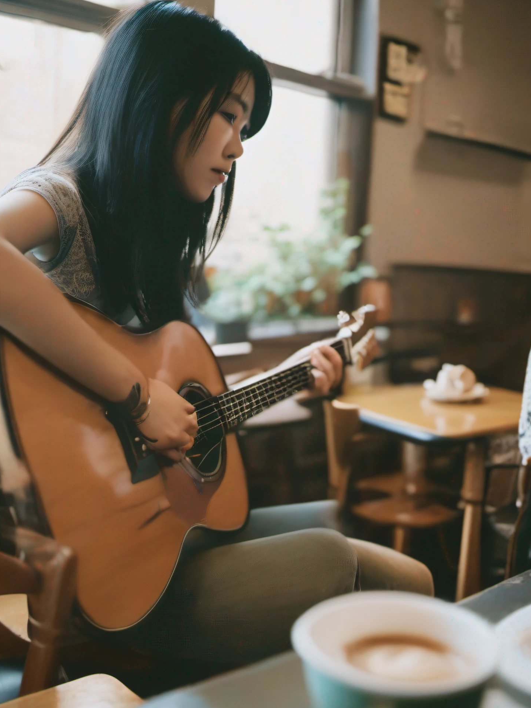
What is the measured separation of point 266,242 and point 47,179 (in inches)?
37.0

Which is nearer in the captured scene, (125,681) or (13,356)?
(13,356)

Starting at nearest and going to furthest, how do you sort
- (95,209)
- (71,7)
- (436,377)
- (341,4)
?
1. (95,209)
2. (71,7)
3. (341,4)
4. (436,377)

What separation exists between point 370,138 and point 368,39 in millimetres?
257

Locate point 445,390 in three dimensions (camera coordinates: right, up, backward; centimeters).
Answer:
(52, -10, -152)

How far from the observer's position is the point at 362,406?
4.92ft

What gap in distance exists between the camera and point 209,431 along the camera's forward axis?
32.0 inches

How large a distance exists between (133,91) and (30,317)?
0.33m

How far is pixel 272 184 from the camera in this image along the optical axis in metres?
1.48

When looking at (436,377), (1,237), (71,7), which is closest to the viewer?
(1,237)

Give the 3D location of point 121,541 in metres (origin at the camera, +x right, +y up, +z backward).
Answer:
(-0.18, -0.23, -0.66)

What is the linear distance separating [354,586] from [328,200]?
1.20 metres

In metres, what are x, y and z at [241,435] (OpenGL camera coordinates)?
(-0.06, -0.21, -1.38)

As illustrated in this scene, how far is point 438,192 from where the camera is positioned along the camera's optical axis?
163 centimetres

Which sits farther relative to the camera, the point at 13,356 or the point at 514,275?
the point at 514,275

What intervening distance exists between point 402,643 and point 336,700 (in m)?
0.08

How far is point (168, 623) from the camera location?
26.6 inches

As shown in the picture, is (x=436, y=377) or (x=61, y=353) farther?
(x=436, y=377)

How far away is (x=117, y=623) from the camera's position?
0.63 metres

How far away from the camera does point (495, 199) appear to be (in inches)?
62.2

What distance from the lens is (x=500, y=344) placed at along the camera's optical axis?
1.57 m

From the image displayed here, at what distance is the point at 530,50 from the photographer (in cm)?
144

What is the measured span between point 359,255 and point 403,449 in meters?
0.64
